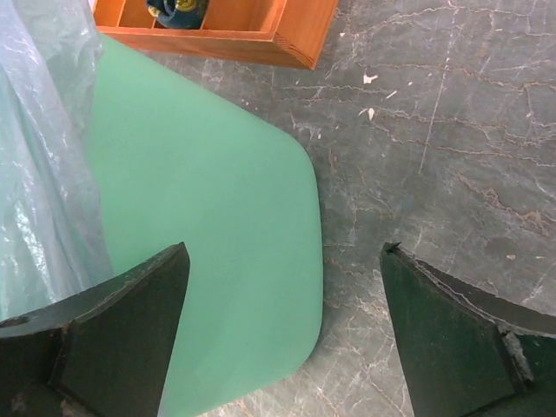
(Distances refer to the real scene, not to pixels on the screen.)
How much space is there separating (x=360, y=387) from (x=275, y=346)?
0.06 metres

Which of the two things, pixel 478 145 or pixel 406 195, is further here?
pixel 406 195

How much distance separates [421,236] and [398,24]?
14.1 cm

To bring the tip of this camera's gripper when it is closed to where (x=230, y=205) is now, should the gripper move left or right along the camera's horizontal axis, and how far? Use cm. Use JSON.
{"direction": "left", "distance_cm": 2.5}

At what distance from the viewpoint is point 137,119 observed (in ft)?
0.48

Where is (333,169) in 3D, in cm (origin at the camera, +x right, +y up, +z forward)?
(3.9, 2.7, 26.4)

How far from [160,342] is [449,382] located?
0.267 ft

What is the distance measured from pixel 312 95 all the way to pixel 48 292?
0.748 ft

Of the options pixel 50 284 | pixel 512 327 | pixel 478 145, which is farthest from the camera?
pixel 478 145

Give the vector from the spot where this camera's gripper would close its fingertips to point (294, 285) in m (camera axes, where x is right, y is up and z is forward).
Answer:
(0.008, -0.029, 0.076)

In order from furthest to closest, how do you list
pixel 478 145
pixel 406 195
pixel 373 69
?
pixel 373 69
pixel 406 195
pixel 478 145

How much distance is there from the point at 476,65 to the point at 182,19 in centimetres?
22.6

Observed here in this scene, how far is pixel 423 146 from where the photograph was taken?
0.734 ft

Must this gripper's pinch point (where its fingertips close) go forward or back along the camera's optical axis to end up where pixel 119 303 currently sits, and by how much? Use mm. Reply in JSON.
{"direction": "back", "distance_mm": 60}

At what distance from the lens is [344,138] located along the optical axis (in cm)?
26.2

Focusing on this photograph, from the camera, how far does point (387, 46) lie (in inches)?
9.78

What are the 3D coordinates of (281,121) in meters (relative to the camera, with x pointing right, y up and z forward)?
(0.003, 0.070, 0.303)

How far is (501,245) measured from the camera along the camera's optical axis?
0.623ft

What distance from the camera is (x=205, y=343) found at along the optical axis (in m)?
0.17

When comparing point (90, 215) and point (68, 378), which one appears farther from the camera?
point (90, 215)

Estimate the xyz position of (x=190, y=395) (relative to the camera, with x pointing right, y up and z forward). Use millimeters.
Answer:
(-39, -84, 169)

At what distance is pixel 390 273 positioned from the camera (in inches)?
5.29

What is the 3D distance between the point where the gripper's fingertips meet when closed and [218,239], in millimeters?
40

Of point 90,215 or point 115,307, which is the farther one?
point 90,215

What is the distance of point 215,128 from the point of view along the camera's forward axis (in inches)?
7.00

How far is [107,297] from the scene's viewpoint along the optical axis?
9.0 centimetres

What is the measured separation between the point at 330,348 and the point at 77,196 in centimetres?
19.0
